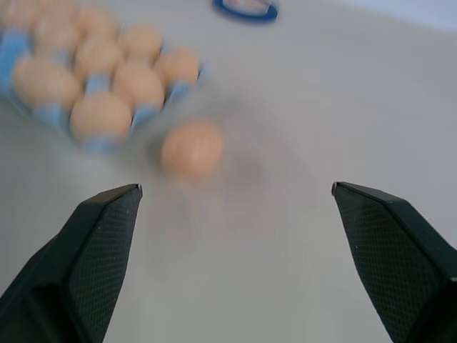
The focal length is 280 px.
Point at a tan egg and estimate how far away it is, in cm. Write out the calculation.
Pixel: (101, 114)
Opposite edges: (71, 115), (131, 116)
Size in the image = sqrt((131 - 71)**2 + (116 - 115)**2) = 60 px
Real size ~ 4.4 cm
Distance from the camera = focal length * real size / size in the image = 280 * 4.4 / 60 = 20.5 cm
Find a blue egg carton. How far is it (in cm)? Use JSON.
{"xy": [16, 43], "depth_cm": 25.7}
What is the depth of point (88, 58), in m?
0.25
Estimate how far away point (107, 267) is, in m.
0.07
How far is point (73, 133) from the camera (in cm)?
21.8
